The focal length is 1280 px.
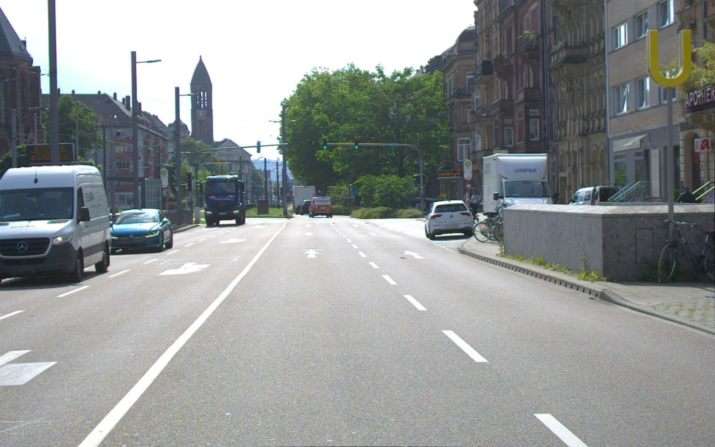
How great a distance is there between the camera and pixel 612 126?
70.4 m

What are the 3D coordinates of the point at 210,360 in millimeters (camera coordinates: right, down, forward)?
(-1427, 1383, 12613)

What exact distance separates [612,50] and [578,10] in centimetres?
621

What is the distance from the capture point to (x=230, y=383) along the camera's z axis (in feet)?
35.9

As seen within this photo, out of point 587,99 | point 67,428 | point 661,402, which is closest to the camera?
point 67,428

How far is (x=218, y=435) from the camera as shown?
8.53m

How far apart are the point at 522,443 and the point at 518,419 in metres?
0.93

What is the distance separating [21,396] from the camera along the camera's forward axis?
34.4ft

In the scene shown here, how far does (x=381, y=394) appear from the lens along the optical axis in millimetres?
10398

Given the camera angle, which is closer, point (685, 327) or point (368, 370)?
point (368, 370)

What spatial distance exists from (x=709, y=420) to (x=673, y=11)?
53.0 meters

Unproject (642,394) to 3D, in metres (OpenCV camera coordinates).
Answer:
(2.33, 1.41, 10.37)

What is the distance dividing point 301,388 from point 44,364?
333 centimetres

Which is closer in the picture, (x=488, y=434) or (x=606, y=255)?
(x=488, y=434)

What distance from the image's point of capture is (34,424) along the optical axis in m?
9.13

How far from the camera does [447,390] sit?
10613 mm

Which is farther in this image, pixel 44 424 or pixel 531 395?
pixel 531 395

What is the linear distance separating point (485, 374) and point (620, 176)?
5914 centimetres

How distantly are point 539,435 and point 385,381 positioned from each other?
279 cm

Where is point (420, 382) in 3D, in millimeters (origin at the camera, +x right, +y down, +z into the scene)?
(572, 1411, 11100)

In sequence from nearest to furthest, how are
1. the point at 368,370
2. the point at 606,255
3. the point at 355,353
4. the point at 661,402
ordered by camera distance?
the point at 661,402
the point at 368,370
the point at 355,353
the point at 606,255

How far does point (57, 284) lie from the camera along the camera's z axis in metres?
27.9

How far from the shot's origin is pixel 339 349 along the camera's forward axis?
1362 cm
